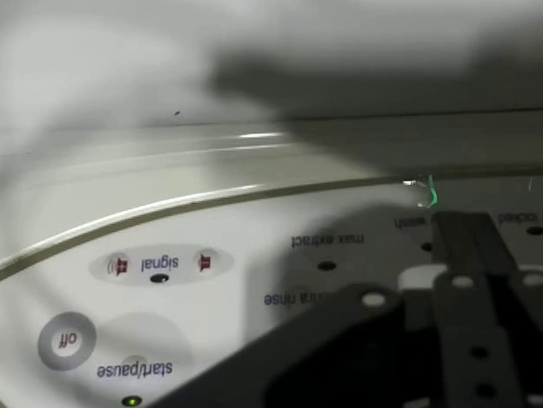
Question: How far off is the panel at column 208, row 216 from whoever took this picture?
a: 65.9 cm b: 23.0 cm c: 39.0 cm d: 13.6 cm
Answer: b

Question: depth from camera for point column 184, row 42
a: 41.6 cm b: 22.1 cm
Answer: b

Question: Quick one: depth of point column 534, row 101?
a: 34.7 cm b: 22.9 cm
Answer: b

Question: So is point column 469, row 98 further from the camera than 57 cm, would you say?
a: Yes b: No
Answer: b

Question: What distance is point column 16, row 13 from the camera at?
a: 39.9 cm b: 21.8 cm
Answer: b

Question: How far is point column 522, row 181 from where the picture was taken?
a: 31.5 cm b: 22.3 cm
Answer: b

Question: Please estimate how far the panel at column 208, row 216 lies from point column 534, row 101.
a: 24.6 cm b: 12.8 cm
Answer: b

Question: Please verify whether the lens is less than 40 cm from point column 182, row 80.
a: Yes b: No
Answer: a

